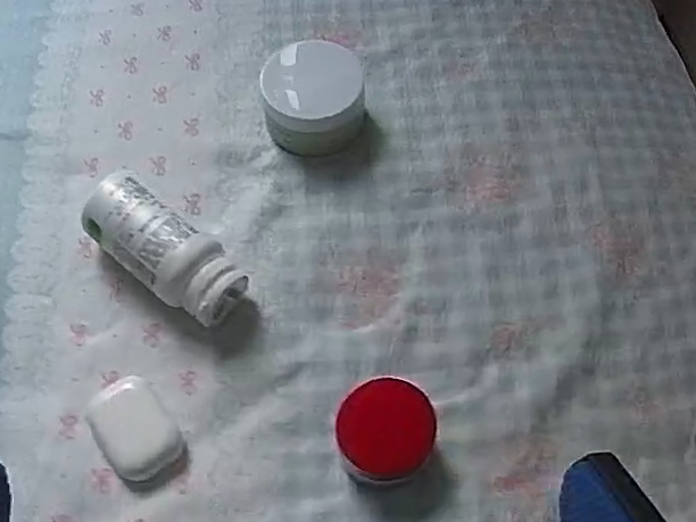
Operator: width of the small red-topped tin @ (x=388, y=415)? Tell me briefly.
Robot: The true width of the small red-topped tin @ (x=388, y=415) is 2.0 inches.
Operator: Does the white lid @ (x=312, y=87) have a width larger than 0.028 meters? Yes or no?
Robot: Yes
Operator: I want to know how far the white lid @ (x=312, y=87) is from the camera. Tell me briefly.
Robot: The estimated depth of the white lid @ (x=312, y=87) from the camera is 17.2 inches.
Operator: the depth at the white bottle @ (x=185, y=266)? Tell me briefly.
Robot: The white bottle @ (x=185, y=266) has a depth from the camera of 15.4 inches.
